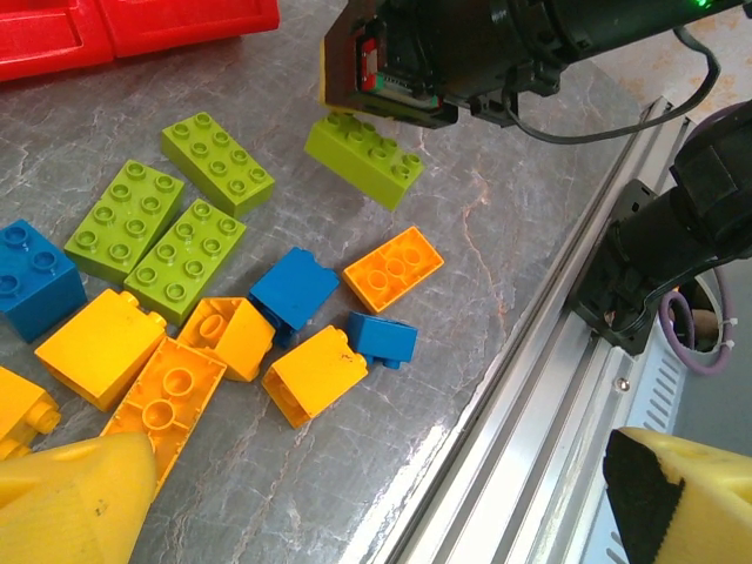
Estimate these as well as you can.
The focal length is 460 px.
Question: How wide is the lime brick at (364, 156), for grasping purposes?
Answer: The lime brick at (364, 156): about 3.2 cm.

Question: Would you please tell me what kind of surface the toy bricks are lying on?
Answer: A grey, marble-patterned surface

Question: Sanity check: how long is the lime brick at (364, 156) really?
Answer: Probably 6.2 cm.

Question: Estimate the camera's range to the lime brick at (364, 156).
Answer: 25.6 cm.

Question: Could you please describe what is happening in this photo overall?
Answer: Toy building bricks in green, yellow, orange and blue are scattered on a grey surface. Black robotic equipment reaches in from the upper right, close to one of the green bricks, and yellow gripper tips show at the lower corners. Part of a red object is visible at the top left.

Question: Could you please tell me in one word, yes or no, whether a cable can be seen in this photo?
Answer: Yes

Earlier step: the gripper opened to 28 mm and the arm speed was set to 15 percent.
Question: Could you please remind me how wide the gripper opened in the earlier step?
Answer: The gripper opened to 28 mm.

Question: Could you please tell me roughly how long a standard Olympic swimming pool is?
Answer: About 50 metres

